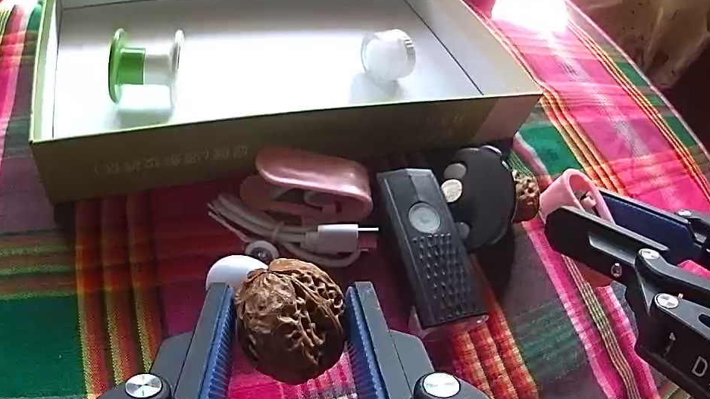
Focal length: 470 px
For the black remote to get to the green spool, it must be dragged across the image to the left.
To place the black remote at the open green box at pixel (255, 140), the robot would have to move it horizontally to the left in the image.
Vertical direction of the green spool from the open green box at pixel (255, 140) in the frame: up
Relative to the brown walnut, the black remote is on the right in the image.
